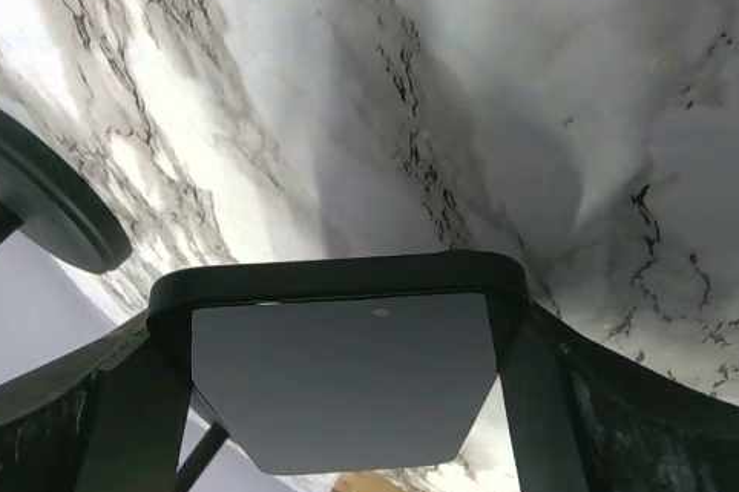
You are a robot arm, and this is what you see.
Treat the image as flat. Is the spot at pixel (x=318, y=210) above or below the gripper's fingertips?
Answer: above
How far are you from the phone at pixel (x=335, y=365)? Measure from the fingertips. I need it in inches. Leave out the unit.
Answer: 0.7
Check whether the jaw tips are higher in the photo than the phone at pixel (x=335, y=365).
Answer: yes
